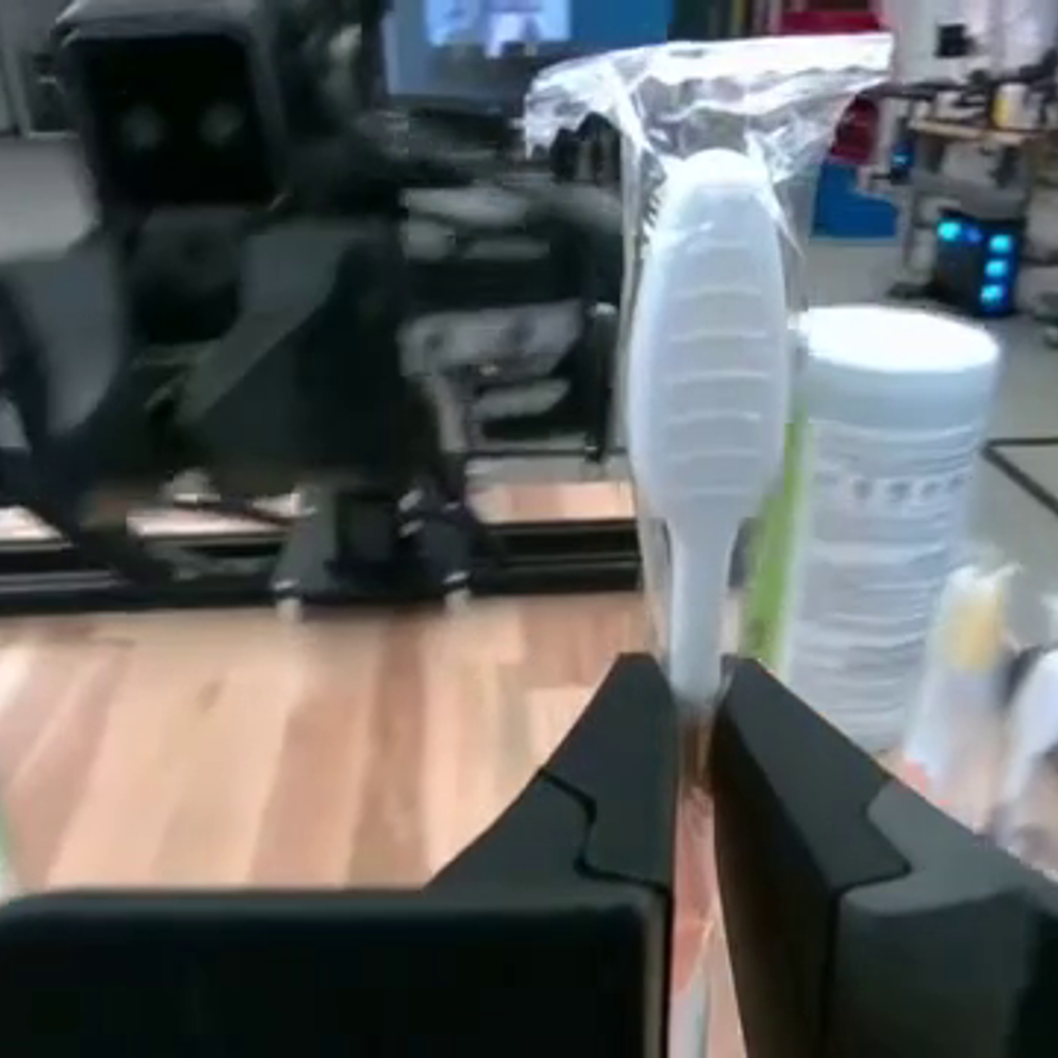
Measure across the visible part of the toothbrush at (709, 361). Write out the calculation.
Actual size ≈ 5.1 cm
Opposite edges: (709, 151), (709, 706)
Apparent size = 706 − 151 = 555 px
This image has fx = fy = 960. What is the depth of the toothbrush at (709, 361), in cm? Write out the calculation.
Depth = focal length × actual size ÷ apparent size = 960 × 5.1 ÷ 555 = 8.8 cm
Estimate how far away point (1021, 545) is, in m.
2.553
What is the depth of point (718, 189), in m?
0.085
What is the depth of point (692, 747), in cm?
8.9
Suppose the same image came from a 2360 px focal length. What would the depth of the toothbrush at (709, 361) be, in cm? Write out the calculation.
Depth = focal length × actual size ÷ apparent size = 2360 × 5.1 ÷ 555 = 21.7 cm
